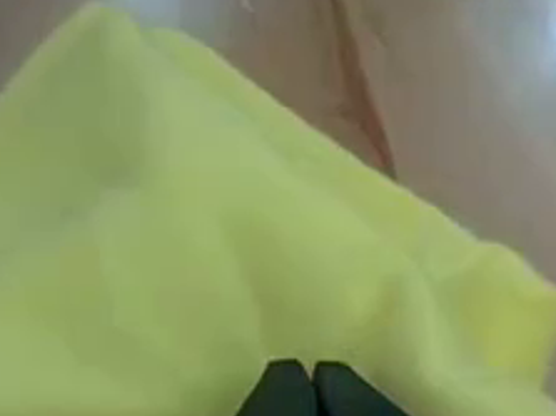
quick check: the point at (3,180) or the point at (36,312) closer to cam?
the point at (36,312)
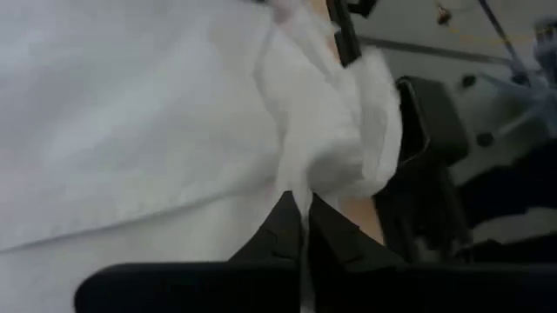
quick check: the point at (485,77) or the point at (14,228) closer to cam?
the point at (14,228)
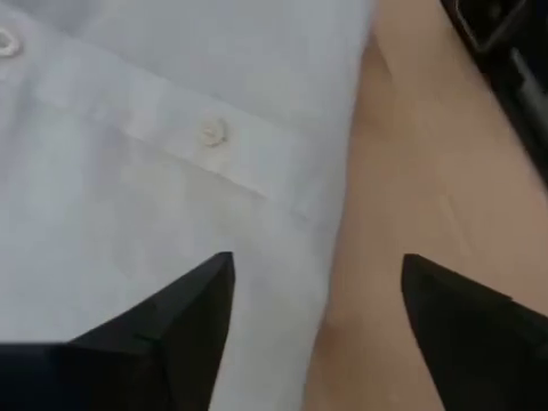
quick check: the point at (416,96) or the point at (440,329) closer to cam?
the point at (440,329)
